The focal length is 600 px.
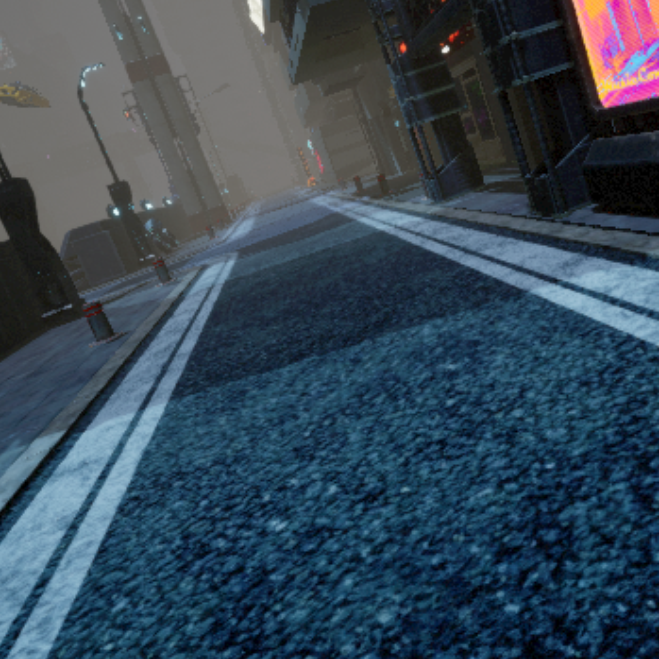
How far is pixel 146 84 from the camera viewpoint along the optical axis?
34690 millimetres

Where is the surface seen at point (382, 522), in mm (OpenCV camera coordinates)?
(223, 714, 2421)

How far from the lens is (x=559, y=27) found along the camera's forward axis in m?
5.42

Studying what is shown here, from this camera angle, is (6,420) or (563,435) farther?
(6,420)

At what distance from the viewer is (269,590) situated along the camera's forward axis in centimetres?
235

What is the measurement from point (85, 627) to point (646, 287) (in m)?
3.22

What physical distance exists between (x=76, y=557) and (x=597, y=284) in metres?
3.27

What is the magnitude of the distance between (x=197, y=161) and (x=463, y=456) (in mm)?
35877

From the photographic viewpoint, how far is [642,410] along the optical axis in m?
2.33

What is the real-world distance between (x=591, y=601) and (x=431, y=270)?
4536 mm

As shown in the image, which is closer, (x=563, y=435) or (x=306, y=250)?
(x=563, y=435)

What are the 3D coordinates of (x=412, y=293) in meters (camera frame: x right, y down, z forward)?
(0.78, -0.34, 5.43)

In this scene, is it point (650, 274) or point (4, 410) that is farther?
point (4, 410)

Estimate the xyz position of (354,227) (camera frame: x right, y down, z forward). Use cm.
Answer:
(54, -207, 1194)

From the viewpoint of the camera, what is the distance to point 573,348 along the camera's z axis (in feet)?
10.2

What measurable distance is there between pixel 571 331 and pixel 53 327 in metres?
12.5

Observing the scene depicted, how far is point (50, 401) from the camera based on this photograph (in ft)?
22.4

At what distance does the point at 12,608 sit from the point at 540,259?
4.00 meters

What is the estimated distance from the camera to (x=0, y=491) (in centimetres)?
456

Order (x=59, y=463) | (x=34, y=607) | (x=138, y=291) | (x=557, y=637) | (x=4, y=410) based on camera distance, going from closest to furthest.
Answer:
(x=557, y=637) → (x=34, y=607) → (x=59, y=463) → (x=4, y=410) → (x=138, y=291)

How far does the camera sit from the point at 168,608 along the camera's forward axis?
2.52 m

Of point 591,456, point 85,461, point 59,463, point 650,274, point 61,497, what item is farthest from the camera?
point 59,463

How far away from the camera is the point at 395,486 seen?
103 inches
